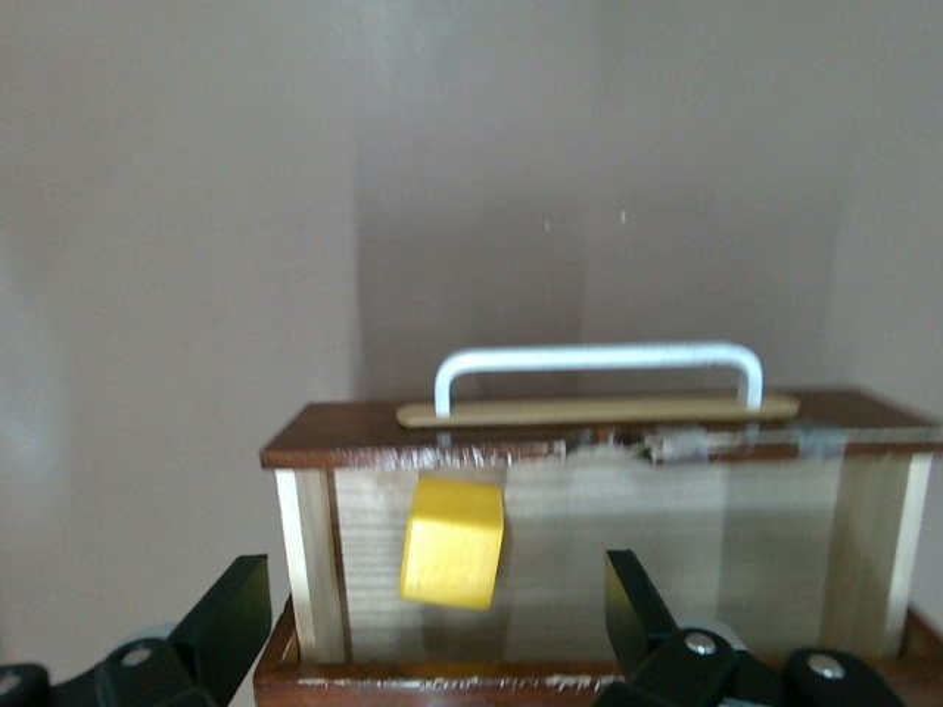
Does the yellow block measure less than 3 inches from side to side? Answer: Yes
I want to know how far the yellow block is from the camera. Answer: Around 11.4 inches
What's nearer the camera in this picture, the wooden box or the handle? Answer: The handle
